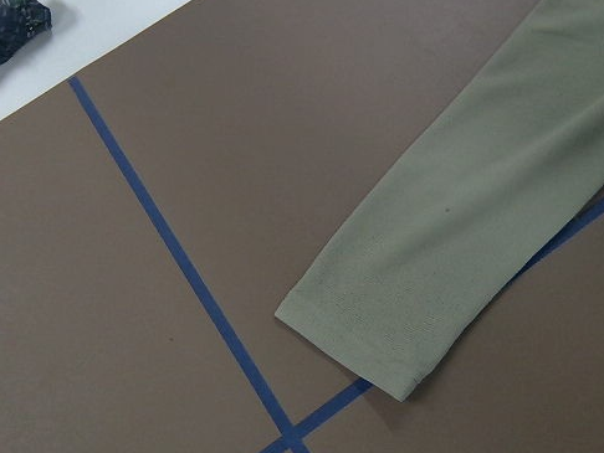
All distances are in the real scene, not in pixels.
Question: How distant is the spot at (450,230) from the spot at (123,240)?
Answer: About 10.7 in

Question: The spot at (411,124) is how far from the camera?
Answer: About 19.2 in

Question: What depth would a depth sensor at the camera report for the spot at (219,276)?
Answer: About 18.5 in

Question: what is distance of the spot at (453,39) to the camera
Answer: About 20.2 in

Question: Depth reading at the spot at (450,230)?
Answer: About 17.7 in

